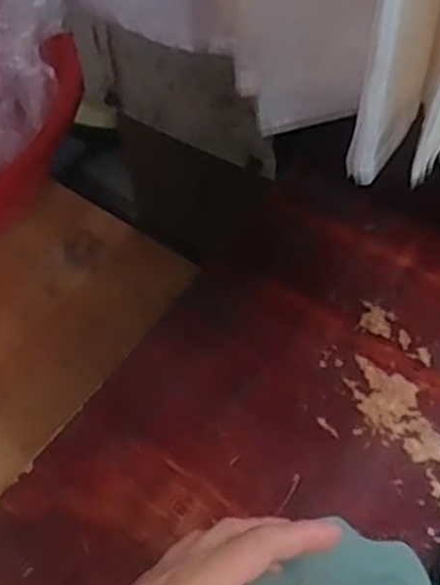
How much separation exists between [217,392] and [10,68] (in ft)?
1.35

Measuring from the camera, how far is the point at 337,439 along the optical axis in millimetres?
395

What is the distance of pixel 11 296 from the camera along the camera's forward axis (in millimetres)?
717

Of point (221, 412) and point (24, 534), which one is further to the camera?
point (221, 412)

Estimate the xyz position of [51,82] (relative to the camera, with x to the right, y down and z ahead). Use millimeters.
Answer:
(-157, -194, 695)

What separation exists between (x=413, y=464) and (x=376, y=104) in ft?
0.62

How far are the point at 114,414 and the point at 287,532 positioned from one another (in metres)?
0.13

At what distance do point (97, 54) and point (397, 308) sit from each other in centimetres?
30.9

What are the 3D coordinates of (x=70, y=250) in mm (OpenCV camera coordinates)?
(-155, -42, 758)

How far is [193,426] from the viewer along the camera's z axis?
398mm

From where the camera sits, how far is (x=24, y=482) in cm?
38.6

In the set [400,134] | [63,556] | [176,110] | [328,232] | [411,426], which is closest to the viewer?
[400,134]

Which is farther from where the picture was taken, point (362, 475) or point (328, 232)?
point (328, 232)

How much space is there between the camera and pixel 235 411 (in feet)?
1.32

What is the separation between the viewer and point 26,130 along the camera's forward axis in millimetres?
681

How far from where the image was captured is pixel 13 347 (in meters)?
0.70

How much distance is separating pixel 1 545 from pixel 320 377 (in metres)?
0.20

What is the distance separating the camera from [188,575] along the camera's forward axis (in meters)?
0.28

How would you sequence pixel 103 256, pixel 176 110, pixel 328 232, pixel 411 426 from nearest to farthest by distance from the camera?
pixel 411 426 < pixel 328 232 < pixel 176 110 < pixel 103 256

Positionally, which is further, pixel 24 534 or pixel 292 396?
pixel 292 396

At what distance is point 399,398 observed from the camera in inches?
16.02

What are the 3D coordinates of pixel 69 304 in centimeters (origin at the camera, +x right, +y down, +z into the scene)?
(-15.1, 1.3, 72.9)

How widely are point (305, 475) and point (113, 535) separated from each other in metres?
0.10
